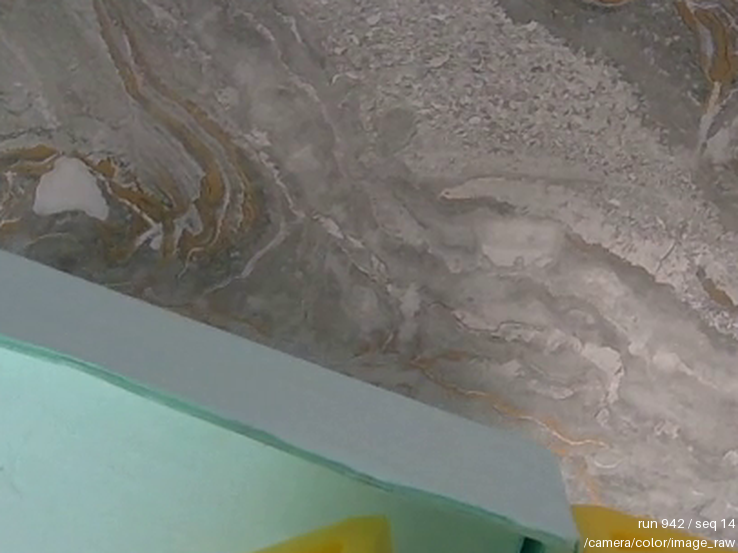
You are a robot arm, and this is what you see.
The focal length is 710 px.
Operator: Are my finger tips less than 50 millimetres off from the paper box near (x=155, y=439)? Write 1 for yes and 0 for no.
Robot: 0
